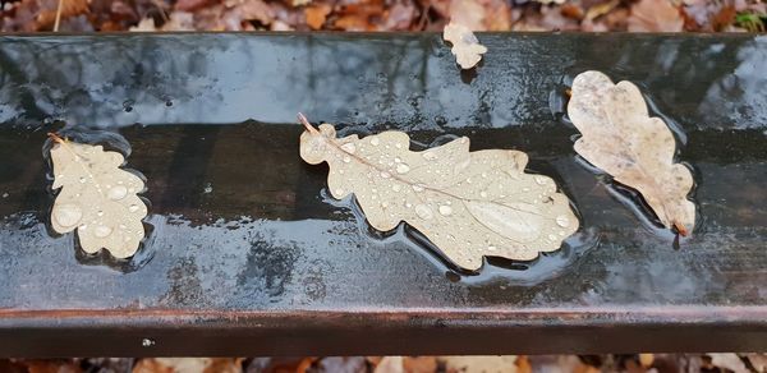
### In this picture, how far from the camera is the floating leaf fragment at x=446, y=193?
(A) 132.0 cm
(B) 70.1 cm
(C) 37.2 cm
C

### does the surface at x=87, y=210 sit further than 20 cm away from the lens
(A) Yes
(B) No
A

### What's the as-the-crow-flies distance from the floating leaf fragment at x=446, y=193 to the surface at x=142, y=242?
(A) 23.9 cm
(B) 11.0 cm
B

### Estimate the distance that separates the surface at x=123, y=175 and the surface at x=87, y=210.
1.9 cm

